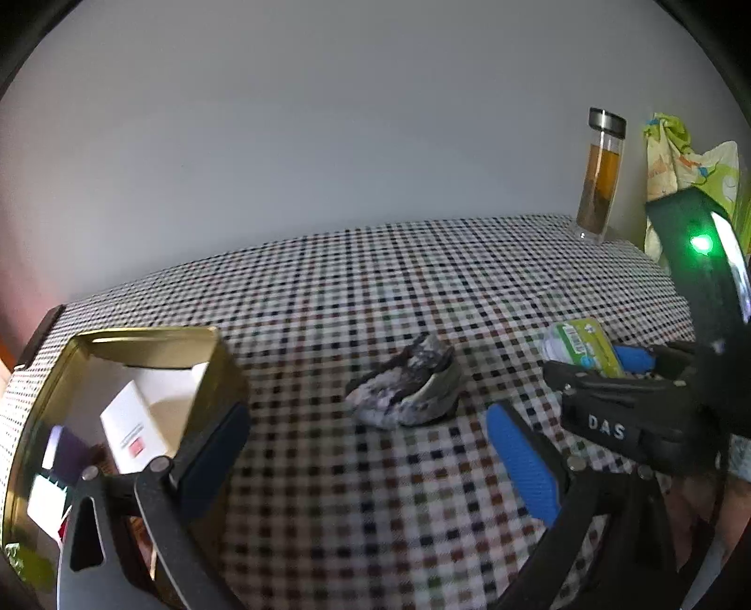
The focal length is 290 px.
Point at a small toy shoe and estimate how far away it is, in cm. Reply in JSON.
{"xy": [407, 389], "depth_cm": 14.5}
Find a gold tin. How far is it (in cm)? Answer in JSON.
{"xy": [156, 341], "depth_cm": 17.2}
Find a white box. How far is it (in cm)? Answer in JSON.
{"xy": [133, 433], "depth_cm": 12.0}
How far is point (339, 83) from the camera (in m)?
0.252
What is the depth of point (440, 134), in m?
0.310
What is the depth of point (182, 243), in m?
0.347
